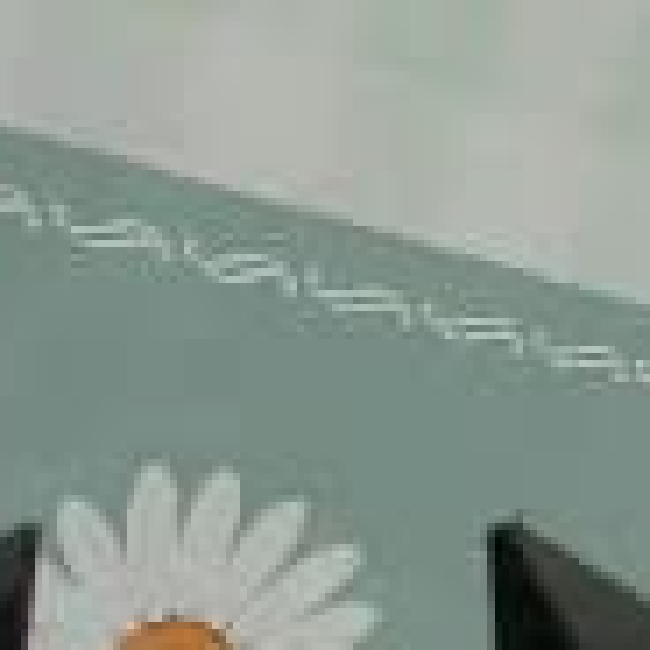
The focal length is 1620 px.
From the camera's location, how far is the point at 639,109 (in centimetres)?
46.7

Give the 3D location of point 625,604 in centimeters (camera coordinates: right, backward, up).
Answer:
(3.1, -17.2, -2.9)

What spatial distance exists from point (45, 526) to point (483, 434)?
0.131 metres

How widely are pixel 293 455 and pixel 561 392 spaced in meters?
0.086

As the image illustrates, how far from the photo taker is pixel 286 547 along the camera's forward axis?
0.460 meters

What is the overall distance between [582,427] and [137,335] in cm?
14.4

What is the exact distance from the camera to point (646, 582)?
51.4 cm

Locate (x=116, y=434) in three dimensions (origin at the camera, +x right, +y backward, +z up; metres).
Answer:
(-0.056, -0.431, -0.029)

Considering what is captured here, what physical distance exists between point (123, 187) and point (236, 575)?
117mm

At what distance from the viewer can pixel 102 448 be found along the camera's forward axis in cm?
43.0

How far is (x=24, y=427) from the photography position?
420 mm

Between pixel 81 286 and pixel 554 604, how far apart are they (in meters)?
0.263

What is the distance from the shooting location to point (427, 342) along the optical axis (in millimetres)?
460

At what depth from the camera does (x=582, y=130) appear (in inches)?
18.17

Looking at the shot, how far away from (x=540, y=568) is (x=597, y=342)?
1.007 feet

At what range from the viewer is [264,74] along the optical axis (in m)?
0.419

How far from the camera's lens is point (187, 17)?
1.337 feet

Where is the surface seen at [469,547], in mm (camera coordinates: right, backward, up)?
(43, -484, -66)
